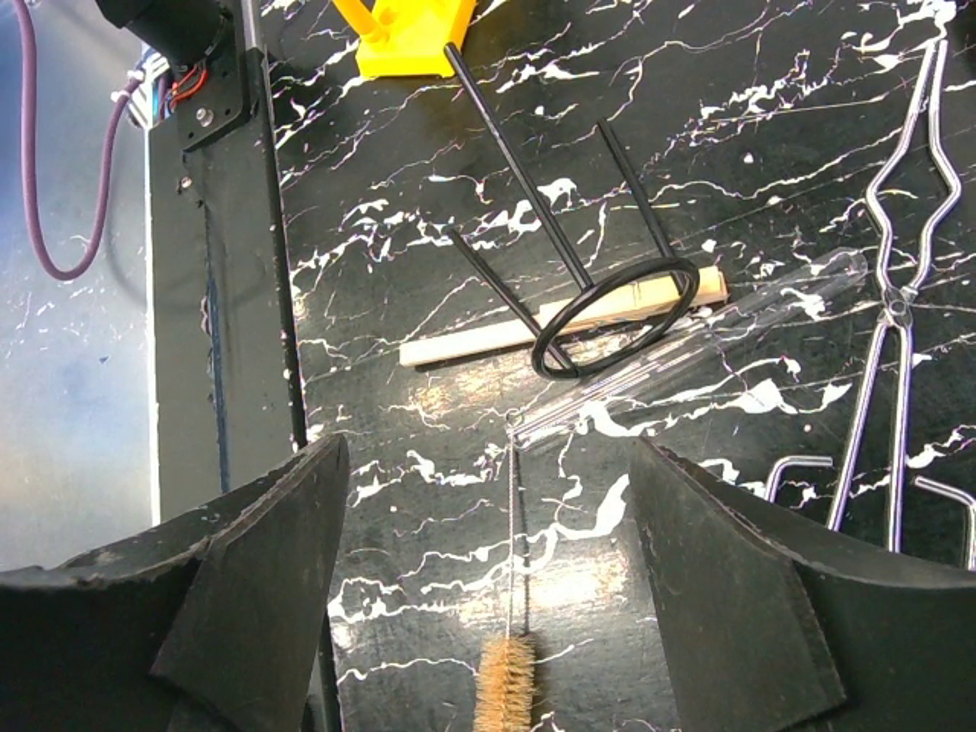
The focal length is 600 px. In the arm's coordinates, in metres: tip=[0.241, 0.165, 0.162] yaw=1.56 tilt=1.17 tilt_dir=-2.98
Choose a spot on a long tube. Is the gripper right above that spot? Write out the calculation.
Long tube: pixel (717, 339)
Where the gripper would land: (614, 491)
Offset right in the picture ≈ 0.054 m
Offset up in the picture ≈ 0.069 m
Picture right, in the arm's axes = (cos(yaw), sin(yaw)) = (cos(1.56), sin(1.56)) = (0.011, 1.000)
Picture up, in the arm's axes = (-sin(yaw), cos(yaw)) = (-1.000, 0.011)
Move = offset right × picture right + offset up × picture up = 0.054 × (0.011, 1.000) + 0.069 × (-1.000, 0.011) = (-0.068, 0.055) m
Goal = tip + move = (0.241, 0.165) + (-0.068, 0.055) = (0.173, 0.220) m
Distance to move = √((-0.068)² + 0.055²) = 0.087 m
Lined up (within 0.02 m)? 0.087 ≥ 0.02, so no
